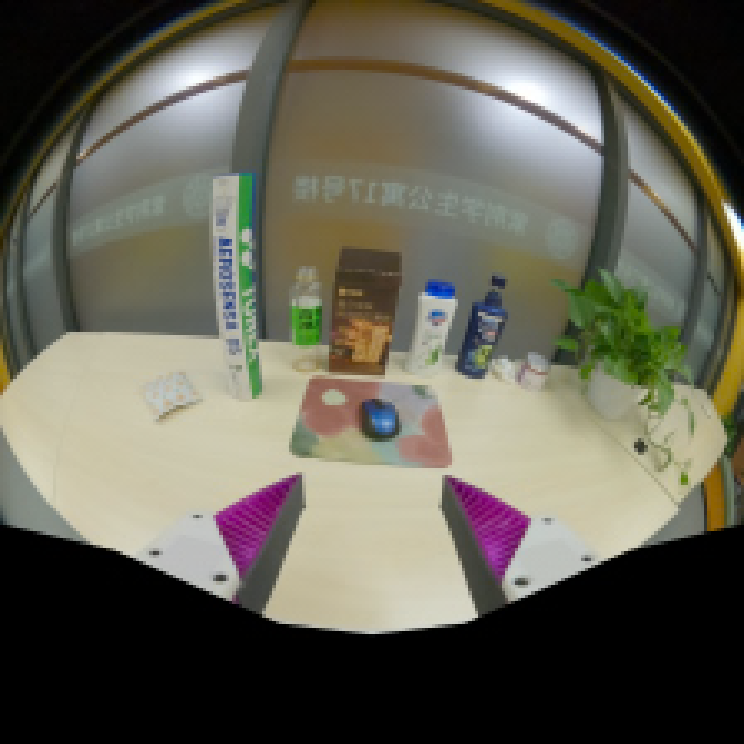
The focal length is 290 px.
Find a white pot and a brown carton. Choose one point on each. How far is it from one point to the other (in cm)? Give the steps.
White pot: pixel (609, 396), depth ≈ 54.2 cm
Brown carton: pixel (367, 283), depth ≈ 49.6 cm
Offset in the image plane ≈ 64.2 cm
Depth offset = 54.2 − 49.6 = 4.6 cm
Straight-line distance = √(offset in the image plane² + depth offset²) = √(64.2² + 4.6²) = 64.4 cm
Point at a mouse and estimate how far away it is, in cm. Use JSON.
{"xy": [380, 423], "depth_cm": 45.3}
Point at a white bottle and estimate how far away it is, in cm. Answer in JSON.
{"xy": [436, 303], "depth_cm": 53.6}
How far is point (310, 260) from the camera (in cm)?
67.9
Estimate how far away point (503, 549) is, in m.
0.085
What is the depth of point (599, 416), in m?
0.570
